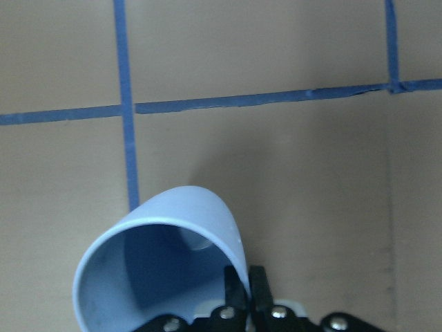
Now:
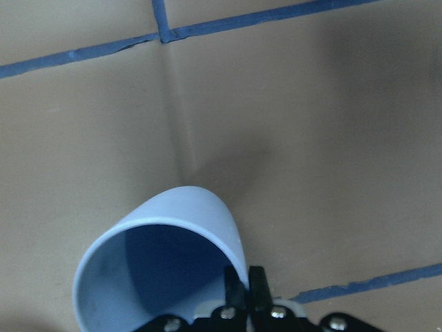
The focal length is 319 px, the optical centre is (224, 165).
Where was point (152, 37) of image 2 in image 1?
[384, 87]
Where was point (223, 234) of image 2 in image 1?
moved
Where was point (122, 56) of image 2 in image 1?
[354, 100]
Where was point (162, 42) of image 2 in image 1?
[392, 92]
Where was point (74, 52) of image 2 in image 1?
[311, 91]
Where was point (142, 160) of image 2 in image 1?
[359, 197]
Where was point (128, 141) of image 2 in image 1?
[348, 178]
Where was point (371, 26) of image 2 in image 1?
out of view
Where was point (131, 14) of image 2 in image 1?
[367, 64]
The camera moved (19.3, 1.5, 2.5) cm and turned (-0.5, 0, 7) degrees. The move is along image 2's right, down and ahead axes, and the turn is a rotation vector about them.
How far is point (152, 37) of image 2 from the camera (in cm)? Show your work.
Same point in image 1: (384, 87)
Lens distortion: small
Without the rotation = (384, 87) rotated by (0.5, 0, -7) degrees = (373, 65)
Parallax in x = 373 - 152 = 221 px
Pixels from centre = 373 - 224 = 149 px
Depth = (focal length * move right - pixels from centre * move ahead) / parallax = (319 * 19.3 - 149 * 2.5) / 221 = (6156.7 - 372.5) / 221 = 5784.2 / 221 = 26.2 cm
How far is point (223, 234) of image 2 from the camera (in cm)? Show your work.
Same point in image 1: it moved, so can't triangulate
Depth: about 15.6 cm
